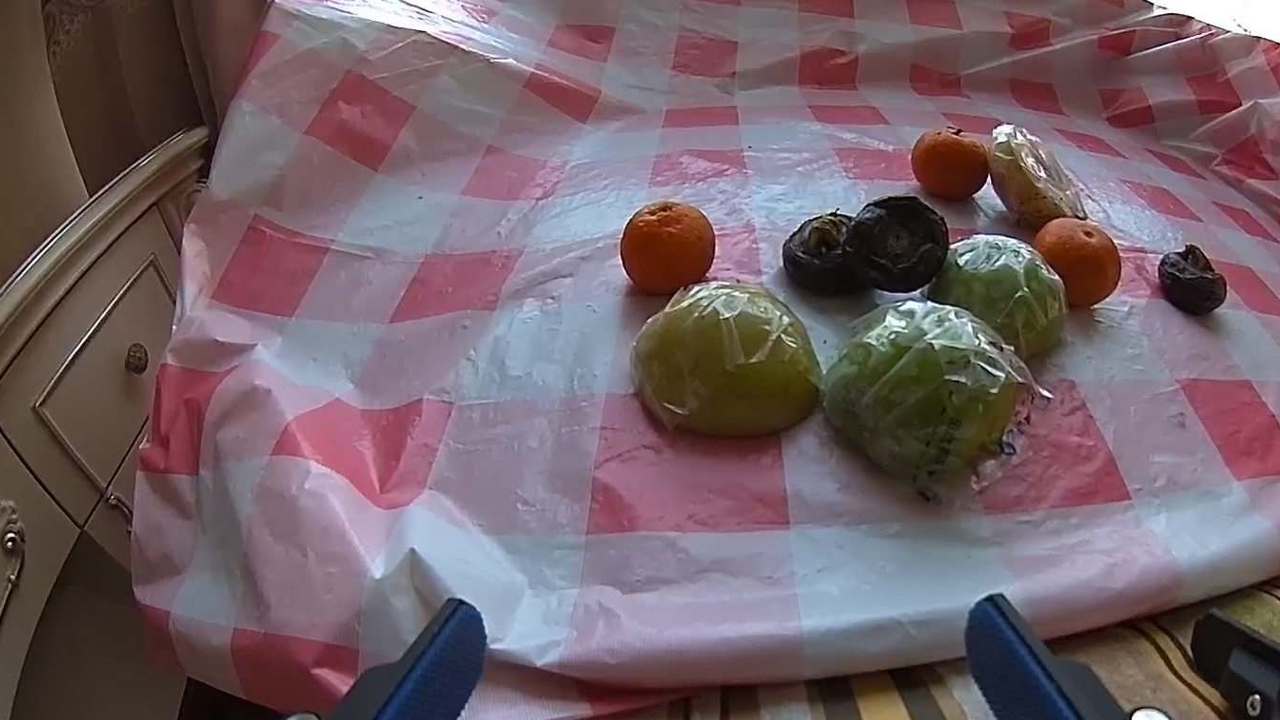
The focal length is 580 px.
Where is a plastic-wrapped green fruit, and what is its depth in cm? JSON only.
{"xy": [726, 362], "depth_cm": 16.9}
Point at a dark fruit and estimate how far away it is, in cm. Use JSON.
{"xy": [899, 238], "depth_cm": 19.7}
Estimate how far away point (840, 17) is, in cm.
45.5
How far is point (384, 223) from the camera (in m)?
0.27
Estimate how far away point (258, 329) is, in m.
0.21
